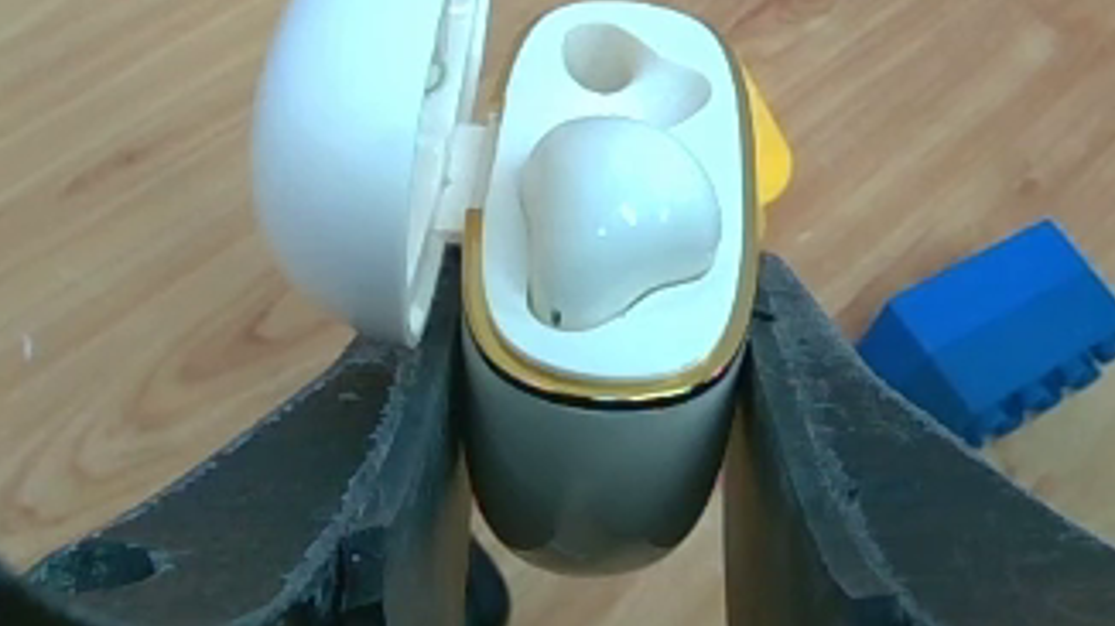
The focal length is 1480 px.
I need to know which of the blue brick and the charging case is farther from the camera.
the blue brick
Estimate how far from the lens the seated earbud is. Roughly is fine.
11 centimetres
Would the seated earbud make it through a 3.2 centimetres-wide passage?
yes
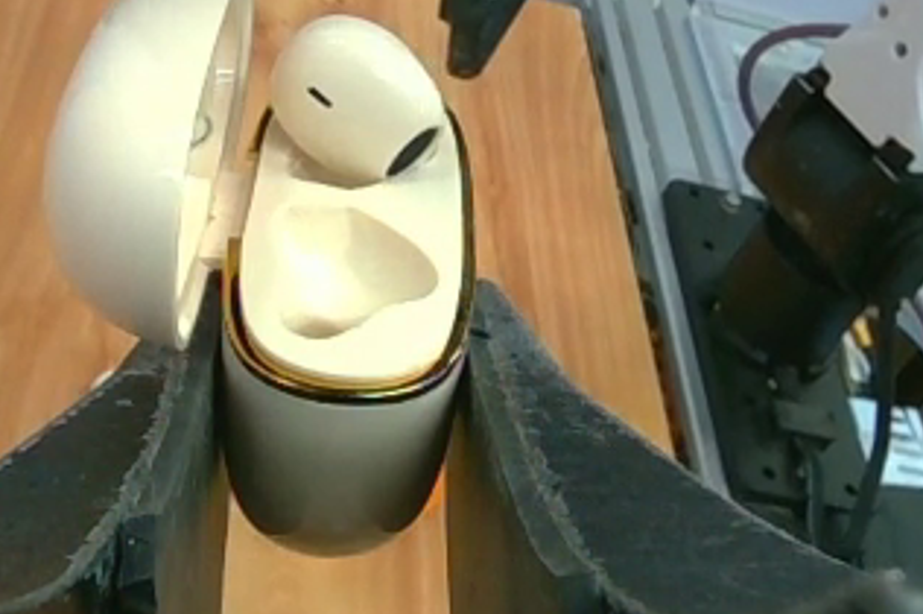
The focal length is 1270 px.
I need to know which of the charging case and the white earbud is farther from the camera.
the white earbud
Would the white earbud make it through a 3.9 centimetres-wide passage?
yes
